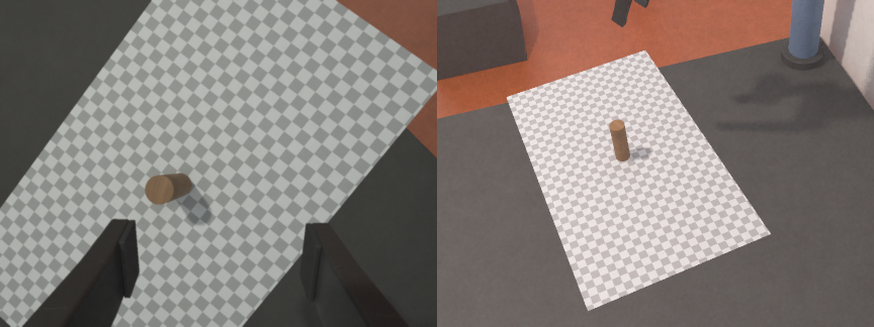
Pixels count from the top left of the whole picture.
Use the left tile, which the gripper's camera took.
The left/right gap between the gripper fingers and the cylinder located at (x=167, y=187) measures 5.1 centimetres left.
In the pointing direction, the distance still to close between the jaws and the cylinder located at (x=167, y=187) is 18.7 centimetres.
